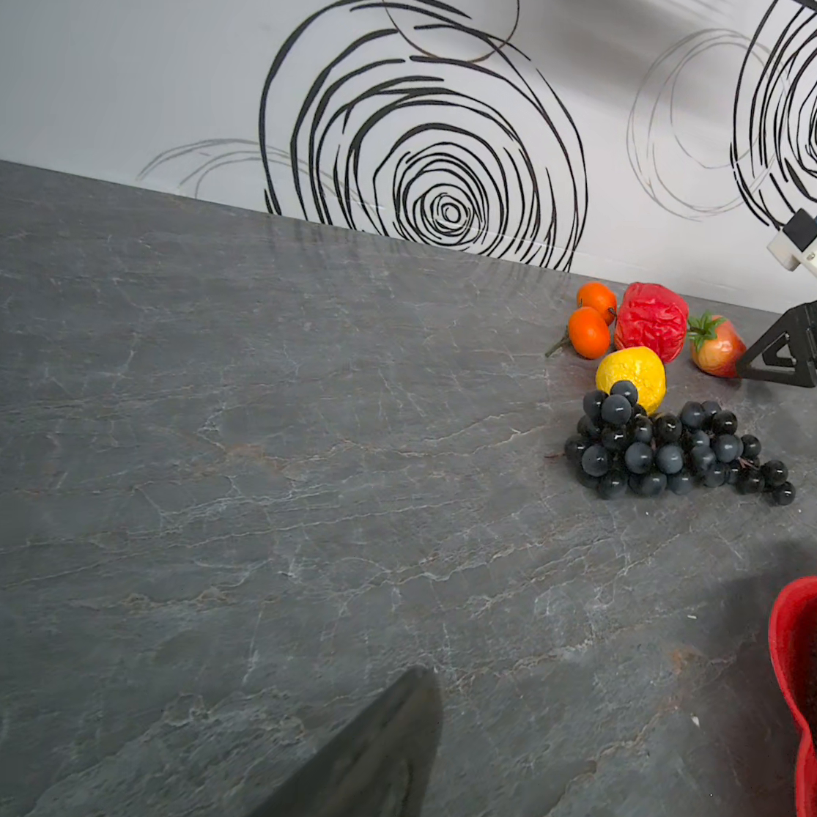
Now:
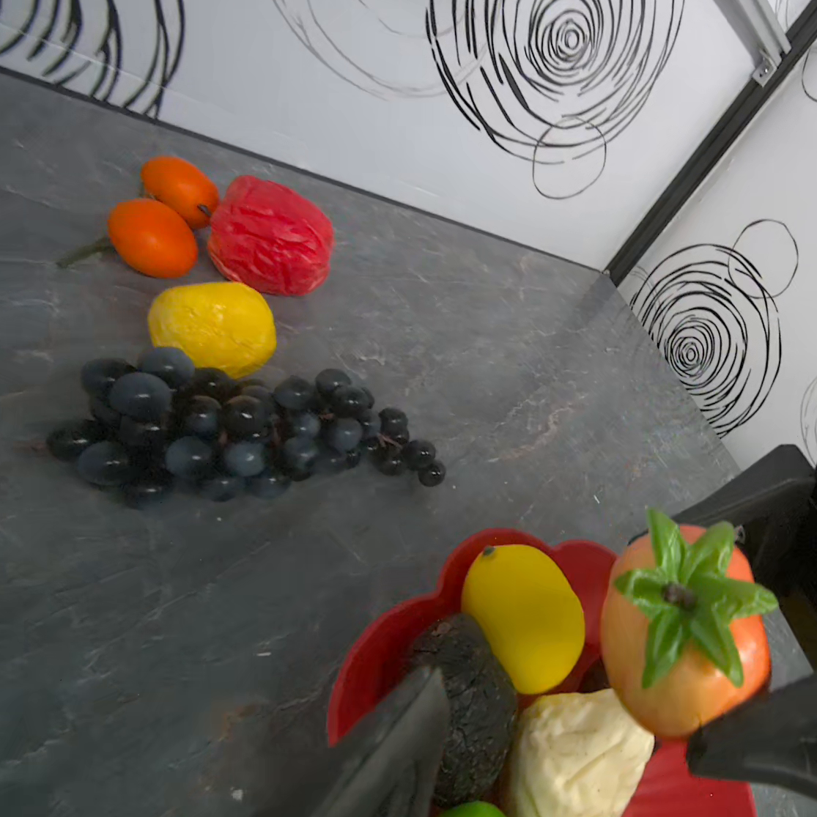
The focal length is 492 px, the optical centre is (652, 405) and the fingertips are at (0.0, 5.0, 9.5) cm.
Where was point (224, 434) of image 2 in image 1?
[654, 444]
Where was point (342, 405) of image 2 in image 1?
[721, 426]
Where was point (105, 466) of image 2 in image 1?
[596, 461]
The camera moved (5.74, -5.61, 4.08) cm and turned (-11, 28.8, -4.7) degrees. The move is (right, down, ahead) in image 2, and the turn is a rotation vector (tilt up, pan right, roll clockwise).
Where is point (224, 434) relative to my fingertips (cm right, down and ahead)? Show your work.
In image 1: (654, 444)
Lens distortion: small
With the camera's turn undone = (654, 444) rotated by (11, -28.8, 4.7) degrees = (383, 335)
Parallax in x = 383 − 224 = 159 px
Pixels from centre = 383 − 652 = -269 px
Depth = (focal length × move right − pixels from centre × move ahead) / parallax = (492 × 5.74 − (-269) × 4.08) / 159 = (2824.08 − (-1097.52)) / 159 = 3921.6 / 159 = 24.7 cm
Right of the camera ≈ -21.5 cm
Down from the camera ≈ 1.3 cm
From the fingertips = (right, down, depth) − fingertips = (-21.5, 1.3, 24.7) − (0.0, 5.0, 9.5) = (-21.5, -3.7, 15.2) cm
Would the fingertips close on that exact spot? no
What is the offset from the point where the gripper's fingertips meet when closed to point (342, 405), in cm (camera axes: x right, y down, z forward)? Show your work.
In image 1: (721, 426)
Lens distortion: small
With the camera's turn undone = (721, 426) rotated by (11, -28.8, 4.7) degrees = (466, 322)
Parallax in x = 466 − 342 = 124 px
Pixels from centre = 466 − 652 = -186 px
Depth = (focal length × move right − pixels from centre × move ahead) / parallax = (492 × 5.74 − (-186) × 4.08) / 124 = (2824.08 − (-758.88)) / 124 = 3582.96 / 124 = 28.9 cm
Right of the camera = (x − centre x) × depth / focal length = (342 − 652) × 28.9 / 492 = -18.2 cm
Down from the camera = (y − centre y) × depth / focal length = (405 − 405) × 28.9 / 492 = 0.0 cm
From the fingertips = (right, down, depth) − fingertips = (-18.2, 0.0, 28.9) − (0.0, 5.0, 9.5) = (-18.2, -5.0, 19.4) cm
Would the fingertips close on that exact spot? no
